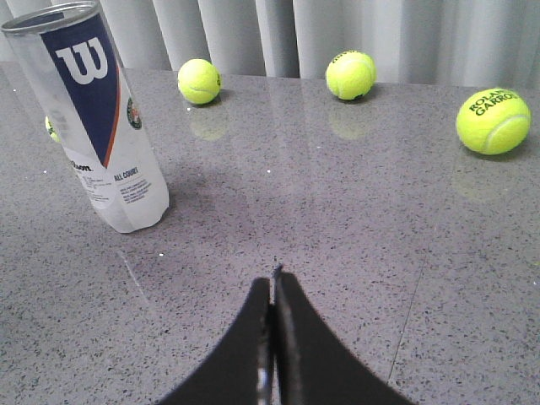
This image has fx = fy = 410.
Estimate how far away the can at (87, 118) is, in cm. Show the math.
Real size ≈ 7.1 cm
Edge pixels: (57, 134), (132, 95)
Size in the image = √((132 - 57)² + (134 - 95)²) = 85 px
Depth = focal length · real size / size in the image = 410 · 7.1 / 85 = 34.2 cm
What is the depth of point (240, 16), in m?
0.706
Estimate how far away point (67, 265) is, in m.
0.403
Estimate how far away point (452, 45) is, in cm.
60.9
